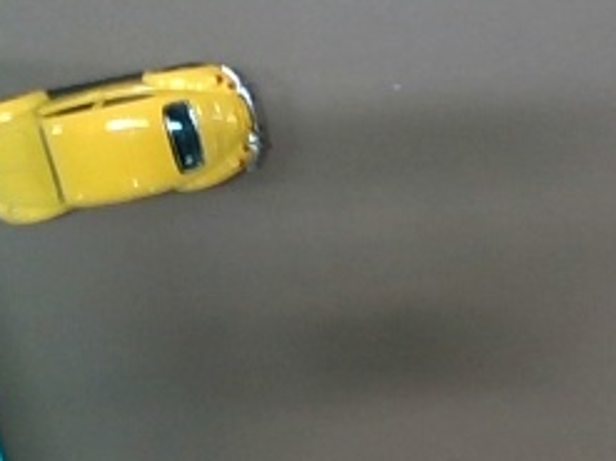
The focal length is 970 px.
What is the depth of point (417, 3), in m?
0.37
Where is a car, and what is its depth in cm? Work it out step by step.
Location: (110, 148)
Opposite edges: (102, 82), (125, 199)
Size in pixels = sqrt((125 - 102)^2 + (199 - 82)^2) = 119 px
Real size ≈ 4.5 cm
Depth = focal length * real size / size in pixels = 970 * 4.5 / 119 = 36.7 cm
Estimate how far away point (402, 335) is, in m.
0.41
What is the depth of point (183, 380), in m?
0.41
